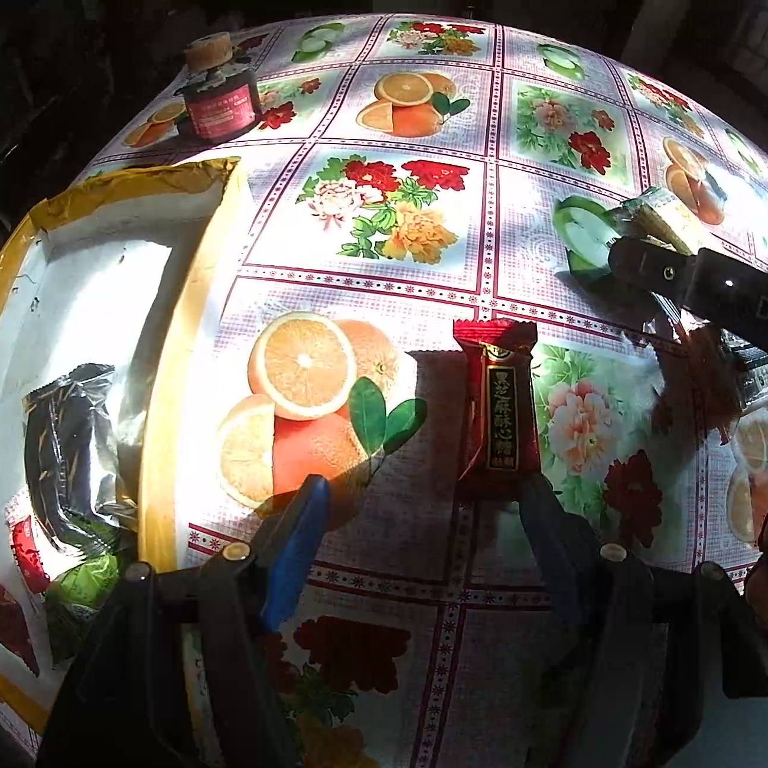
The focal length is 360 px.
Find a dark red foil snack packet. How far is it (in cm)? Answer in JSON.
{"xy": [501, 441], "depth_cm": 12.1}
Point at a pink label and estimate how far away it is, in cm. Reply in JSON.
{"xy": [228, 113], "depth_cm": 17.6}
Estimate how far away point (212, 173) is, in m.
0.14
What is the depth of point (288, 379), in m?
0.14
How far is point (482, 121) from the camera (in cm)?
21.2
